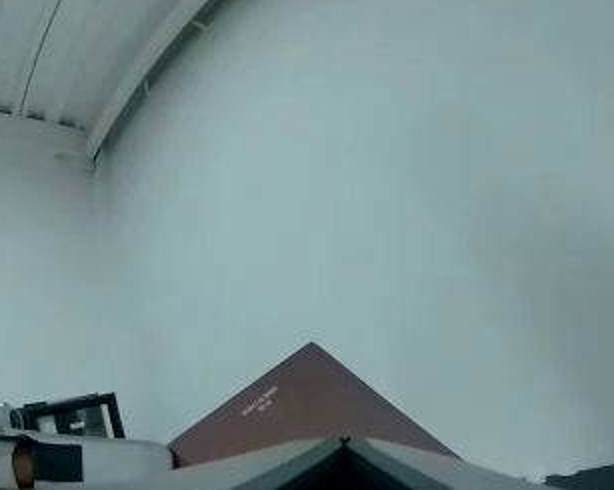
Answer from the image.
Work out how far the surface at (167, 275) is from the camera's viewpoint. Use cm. 137.9 centimetres.
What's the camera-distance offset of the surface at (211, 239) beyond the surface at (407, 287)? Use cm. 50.3 centimetres.
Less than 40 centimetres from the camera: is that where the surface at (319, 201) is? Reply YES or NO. NO.
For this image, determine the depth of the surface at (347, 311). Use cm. 75.7 centimetres.
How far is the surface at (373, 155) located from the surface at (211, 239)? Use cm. 70.3 centimetres.
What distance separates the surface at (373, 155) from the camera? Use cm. 76.4 centimetres.
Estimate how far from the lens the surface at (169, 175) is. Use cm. 145.6 centimetres.
